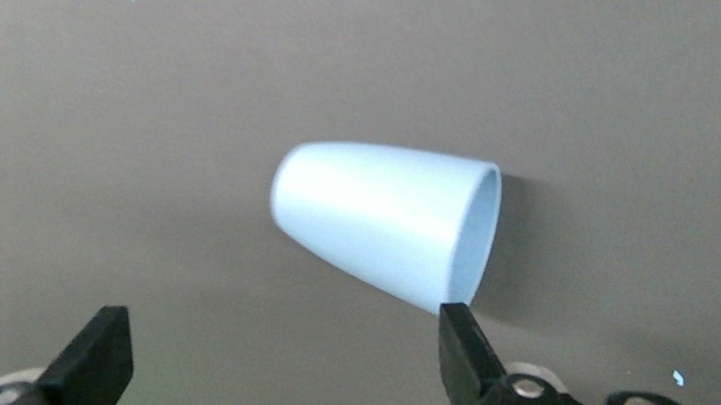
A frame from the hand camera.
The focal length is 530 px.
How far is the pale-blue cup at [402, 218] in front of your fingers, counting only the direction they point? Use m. about 0.075 metres
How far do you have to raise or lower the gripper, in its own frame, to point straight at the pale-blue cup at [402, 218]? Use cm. up by 2.0 centimetres
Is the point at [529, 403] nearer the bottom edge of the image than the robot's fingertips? yes
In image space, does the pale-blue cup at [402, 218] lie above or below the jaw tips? above
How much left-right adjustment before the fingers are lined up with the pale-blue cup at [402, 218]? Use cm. right by 4.7 centimetres
